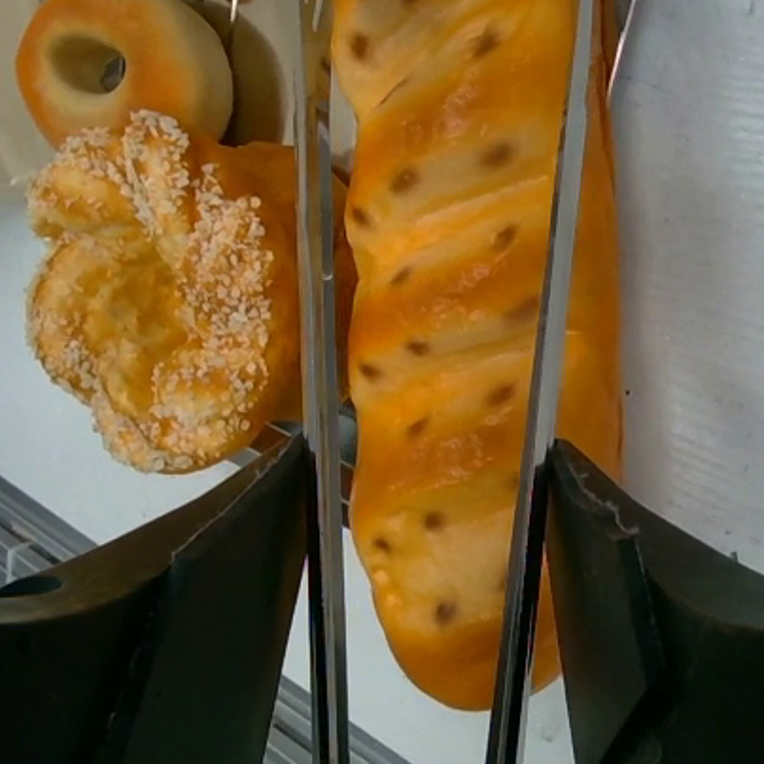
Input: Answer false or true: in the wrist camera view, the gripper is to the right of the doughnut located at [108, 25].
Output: True.
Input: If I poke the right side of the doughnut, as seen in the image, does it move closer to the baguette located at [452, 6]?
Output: No.
